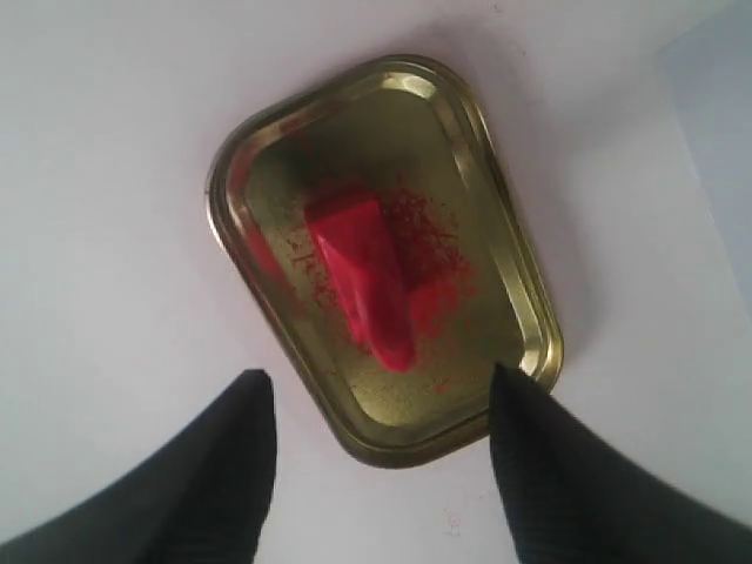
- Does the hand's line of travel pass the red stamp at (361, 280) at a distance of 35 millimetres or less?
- yes
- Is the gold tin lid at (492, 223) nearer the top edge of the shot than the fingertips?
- yes
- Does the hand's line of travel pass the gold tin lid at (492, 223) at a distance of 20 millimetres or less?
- no
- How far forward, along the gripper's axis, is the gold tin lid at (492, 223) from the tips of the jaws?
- 77 millimetres
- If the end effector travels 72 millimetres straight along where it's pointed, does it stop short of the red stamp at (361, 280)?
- no
